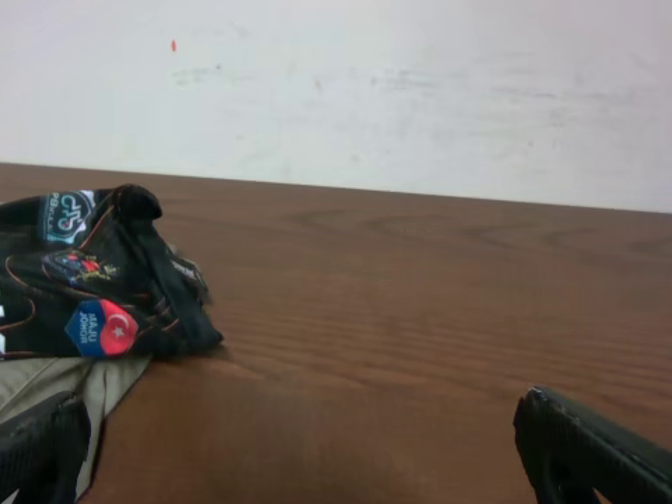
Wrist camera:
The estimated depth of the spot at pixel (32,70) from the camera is 533 millimetres.
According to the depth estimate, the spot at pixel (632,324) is 410 millimetres from the camera.
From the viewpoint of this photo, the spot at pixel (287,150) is 576 millimetres away.
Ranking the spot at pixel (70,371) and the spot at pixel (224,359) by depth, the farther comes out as the spot at pixel (224,359).
